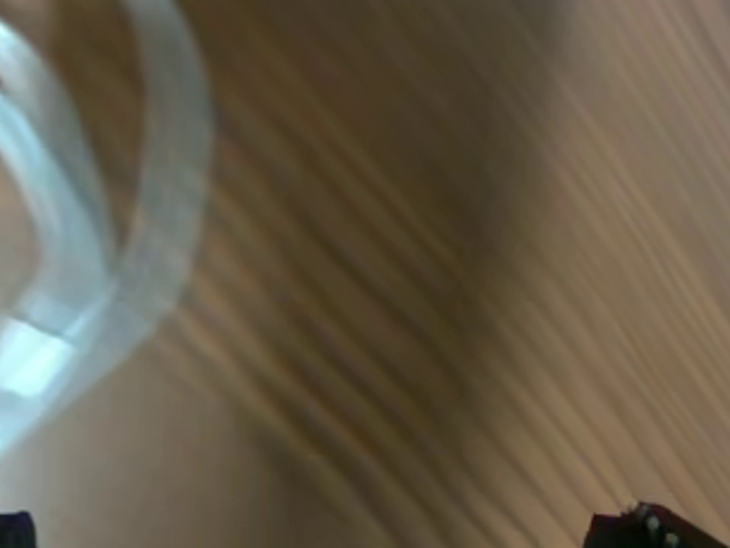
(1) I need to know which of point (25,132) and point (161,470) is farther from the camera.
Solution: point (161,470)
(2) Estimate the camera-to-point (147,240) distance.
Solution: 19.2 cm
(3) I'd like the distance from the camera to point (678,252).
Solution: 26.8 cm
